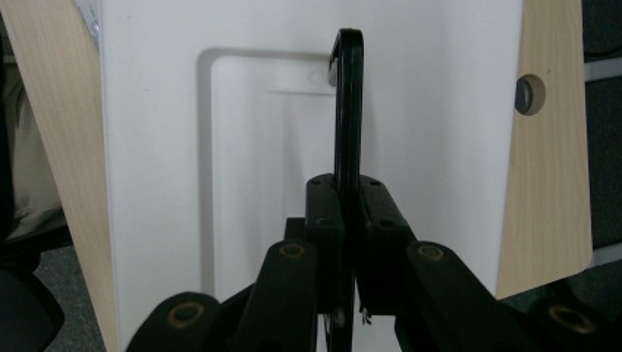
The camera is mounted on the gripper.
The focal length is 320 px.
For this image, determine the depth of the thin black handle at 348,110.
Options: 41.1 centimetres | 88.9 centimetres | 8.8 centimetres | 19.0 centimetres
-> 8.8 centimetres
For this image, determine the depth of the spot at 388,209.
Options: 8.5 centimetres | 15.7 centimetres | 28.9 centimetres
-> 8.5 centimetres
For this image, determine the depth of the spot at 615,197.
Options: 129.5 centimetres | 323.0 centimetres | 82.0 centimetres | 204.5 centimetres
-> 129.5 centimetres
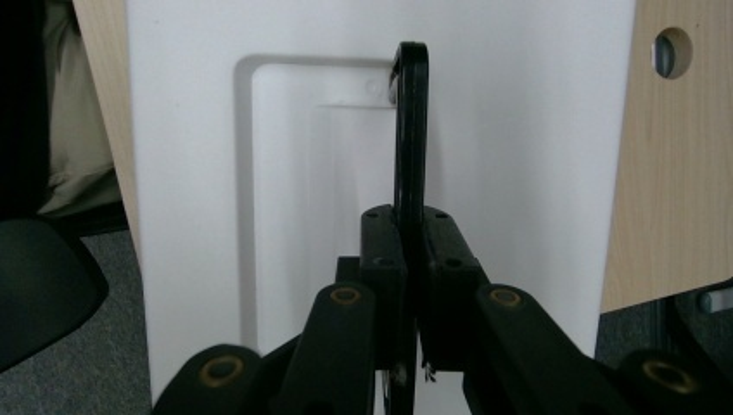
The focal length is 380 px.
For this image, determine the depth of the spot at 624,305.
Options: 23.9 centimetres | 39.8 centimetres
-> 39.8 centimetres
For this image, determine the depth of the spot at 713,182.
Options: 26.7 centimetres | 40.5 centimetres
-> 40.5 centimetres
For this image, determine the depth of the spot at 690,137.
Options: 21.7 centimetres | 12.0 centimetres | 39.1 centimetres | 70.7 centimetres
-> 39.1 centimetres
